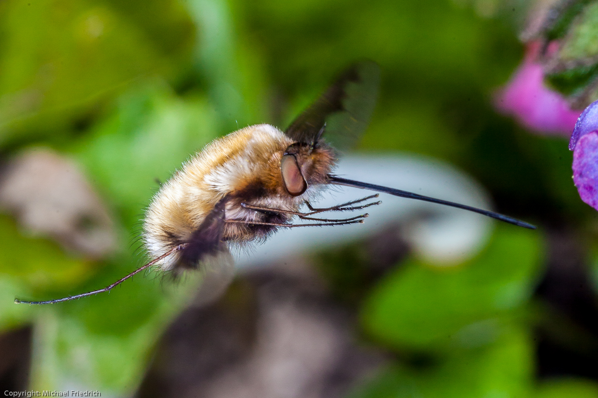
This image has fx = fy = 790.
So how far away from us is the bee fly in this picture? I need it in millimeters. Around 32 mm.
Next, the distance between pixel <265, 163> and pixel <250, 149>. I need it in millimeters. It comes to 1 mm.
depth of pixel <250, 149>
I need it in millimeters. 32 mm, roughly.
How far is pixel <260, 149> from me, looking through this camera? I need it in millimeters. Maybe 32 mm.
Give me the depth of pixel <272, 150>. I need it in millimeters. I'd estimate 33 mm.
